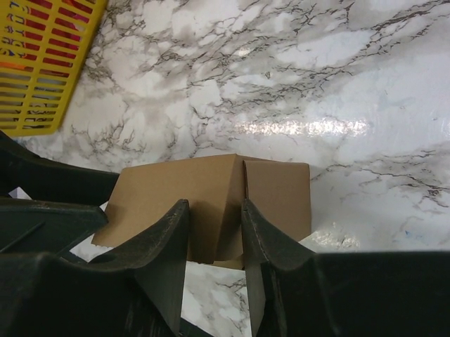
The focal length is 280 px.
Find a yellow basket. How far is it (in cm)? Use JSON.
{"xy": [46, 34], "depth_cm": 36.1}
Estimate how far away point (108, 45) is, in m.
0.395
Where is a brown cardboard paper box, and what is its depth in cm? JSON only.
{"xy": [214, 182], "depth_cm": 15.0}
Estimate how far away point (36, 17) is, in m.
0.341
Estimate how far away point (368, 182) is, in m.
0.206
